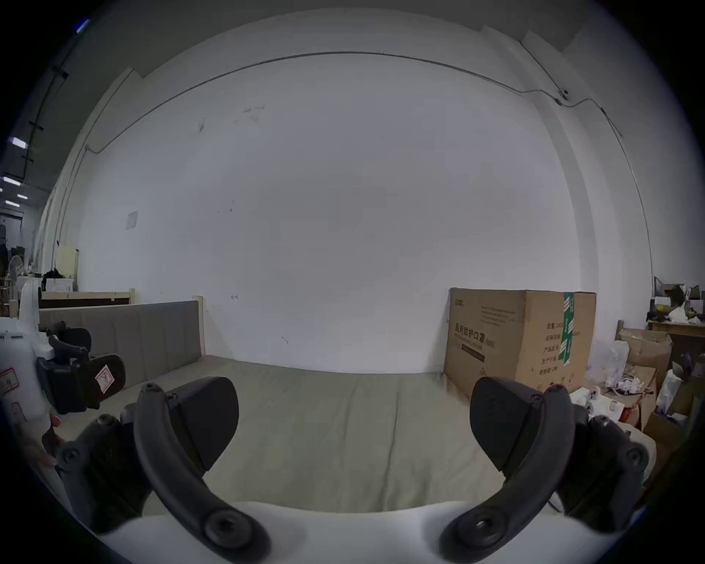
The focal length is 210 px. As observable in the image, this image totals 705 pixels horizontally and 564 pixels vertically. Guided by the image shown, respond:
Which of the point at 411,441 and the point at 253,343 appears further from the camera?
the point at 253,343

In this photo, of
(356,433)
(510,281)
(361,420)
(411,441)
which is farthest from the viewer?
(510,281)

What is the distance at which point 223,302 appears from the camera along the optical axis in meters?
1.130

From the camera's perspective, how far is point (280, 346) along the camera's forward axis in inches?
44.00

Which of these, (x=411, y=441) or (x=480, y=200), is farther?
(x=480, y=200)

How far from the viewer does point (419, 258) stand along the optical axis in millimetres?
1115

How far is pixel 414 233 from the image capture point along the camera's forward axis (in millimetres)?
1117

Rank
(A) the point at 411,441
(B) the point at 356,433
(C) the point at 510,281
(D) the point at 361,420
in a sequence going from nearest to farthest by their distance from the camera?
(A) the point at 411,441 → (B) the point at 356,433 → (D) the point at 361,420 → (C) the point at 510,281

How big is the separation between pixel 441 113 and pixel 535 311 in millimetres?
1475

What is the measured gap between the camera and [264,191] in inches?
44.78

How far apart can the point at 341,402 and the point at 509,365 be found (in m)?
0.651

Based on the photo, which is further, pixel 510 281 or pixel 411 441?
pixel 510 281

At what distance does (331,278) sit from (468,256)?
81.1 centimetres

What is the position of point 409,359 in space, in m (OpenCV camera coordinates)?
(0.324, 0.438, 1.103)

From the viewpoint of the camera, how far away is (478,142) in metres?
1.097

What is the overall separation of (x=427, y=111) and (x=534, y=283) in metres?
1.437

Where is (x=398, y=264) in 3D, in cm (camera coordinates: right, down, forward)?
(25.0, -9.5, 111.7)

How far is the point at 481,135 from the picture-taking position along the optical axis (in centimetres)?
109.4

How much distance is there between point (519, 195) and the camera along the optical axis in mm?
1080

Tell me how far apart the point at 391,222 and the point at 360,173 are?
35.7 cm

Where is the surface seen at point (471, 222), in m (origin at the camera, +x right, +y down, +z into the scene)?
(0.725, -0.363, 1.104)

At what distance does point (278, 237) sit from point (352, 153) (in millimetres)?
686

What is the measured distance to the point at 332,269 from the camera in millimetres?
1122
